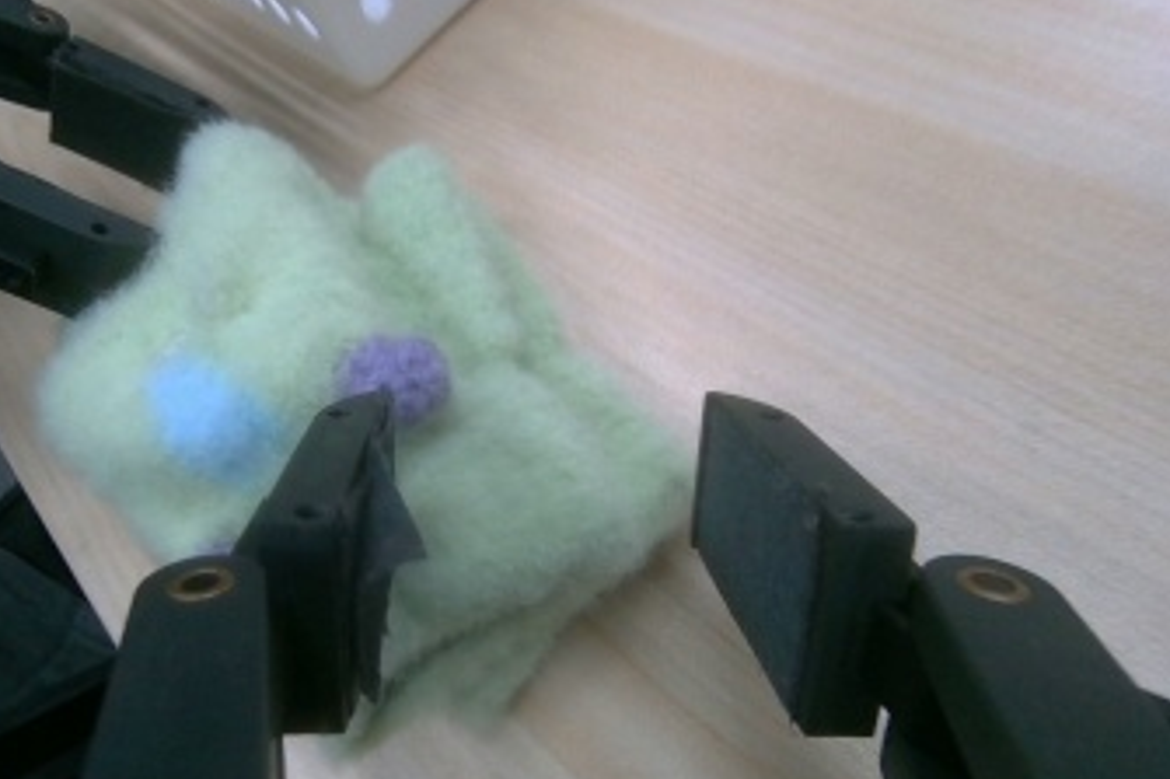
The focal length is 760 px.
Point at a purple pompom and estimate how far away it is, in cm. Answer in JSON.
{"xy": [399, 365], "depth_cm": 9.7}
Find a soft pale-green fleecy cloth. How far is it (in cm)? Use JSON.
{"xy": [291, 270], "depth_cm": 12.4}
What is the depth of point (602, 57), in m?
0.187
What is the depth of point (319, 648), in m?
0.066
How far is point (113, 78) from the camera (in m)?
0.159
